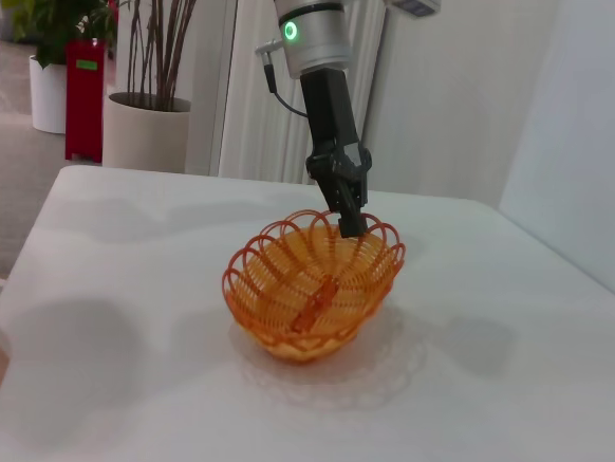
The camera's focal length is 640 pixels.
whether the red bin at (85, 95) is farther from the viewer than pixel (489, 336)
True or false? True
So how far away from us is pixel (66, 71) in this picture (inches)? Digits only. 137.7
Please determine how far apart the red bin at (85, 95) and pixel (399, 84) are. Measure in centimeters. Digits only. 213.6
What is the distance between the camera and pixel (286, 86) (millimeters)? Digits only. 1782
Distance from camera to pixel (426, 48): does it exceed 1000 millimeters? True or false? True
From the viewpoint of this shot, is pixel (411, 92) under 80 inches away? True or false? True
